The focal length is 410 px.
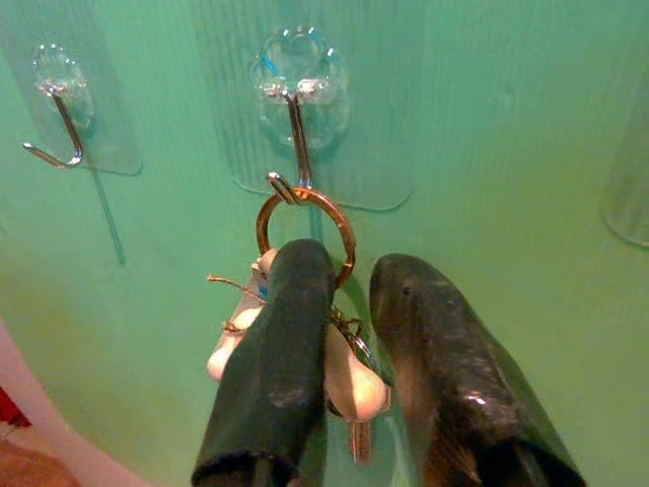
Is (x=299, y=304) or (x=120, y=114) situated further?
(x=120, y=114)

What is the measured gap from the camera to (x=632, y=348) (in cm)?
9.3

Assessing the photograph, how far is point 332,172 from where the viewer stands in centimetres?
10.6

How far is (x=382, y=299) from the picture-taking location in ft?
0.320

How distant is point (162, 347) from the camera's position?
0.201m

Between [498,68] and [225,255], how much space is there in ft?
0.326

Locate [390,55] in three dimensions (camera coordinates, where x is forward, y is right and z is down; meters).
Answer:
(0.088, 0.014, -0.039)

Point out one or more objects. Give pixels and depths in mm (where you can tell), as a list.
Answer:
- hook (298,134): 105 mm
- ring (304,234)

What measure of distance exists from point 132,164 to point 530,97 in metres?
0.125

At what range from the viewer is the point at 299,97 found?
10.1 cm

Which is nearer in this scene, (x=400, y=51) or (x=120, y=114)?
(x=400, y=51)

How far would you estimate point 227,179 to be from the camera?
0.124m

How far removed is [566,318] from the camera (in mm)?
96

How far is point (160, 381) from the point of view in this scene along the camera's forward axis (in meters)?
0.224

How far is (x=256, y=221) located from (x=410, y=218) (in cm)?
4.9

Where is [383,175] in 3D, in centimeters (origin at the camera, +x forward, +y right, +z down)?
(10.0, 1.4, -1.6)

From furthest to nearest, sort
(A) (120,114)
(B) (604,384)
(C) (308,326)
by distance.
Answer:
(A) (120,114) > (B) (604,384) > (C) (308,326)

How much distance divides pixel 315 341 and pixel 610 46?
2.79 inches
